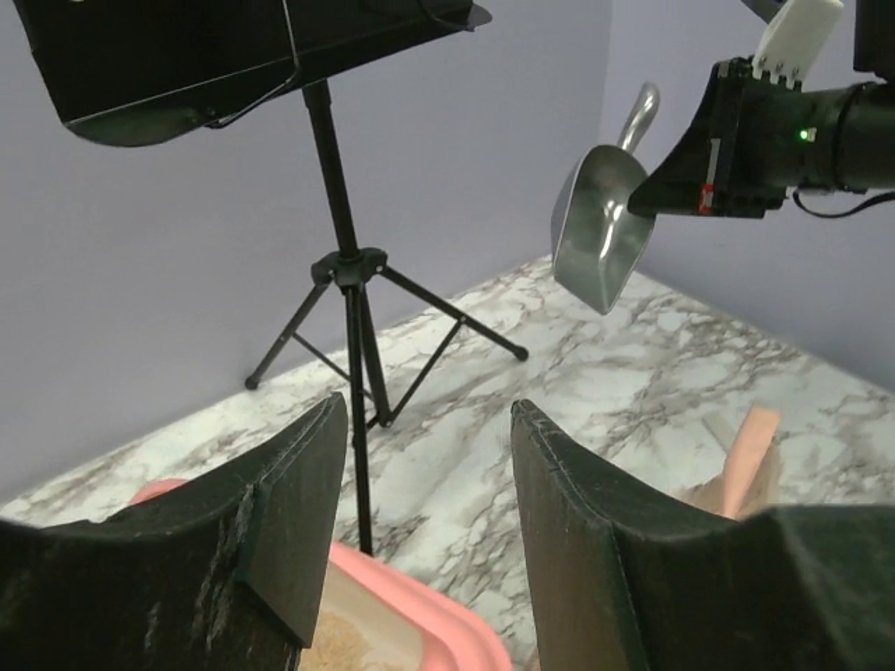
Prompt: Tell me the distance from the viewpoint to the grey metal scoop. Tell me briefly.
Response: 43.0cm or so.

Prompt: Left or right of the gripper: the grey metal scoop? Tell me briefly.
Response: Right, no doubt.

